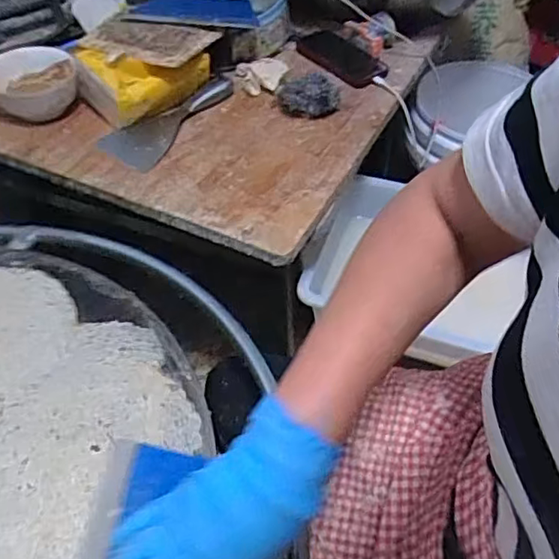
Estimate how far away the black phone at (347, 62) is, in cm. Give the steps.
Edge pixels: (299, 37), (373, 83)
True size across the view ≈ 14.4 cm
Size in pixels = √((373 − 299)² + (83 − 37)²) = 87 px
Focal length ≈ 580 px
Distance from the camera = focal length × true size / size in pixels = 580 × 14.4 / 87 = 96.0 cm
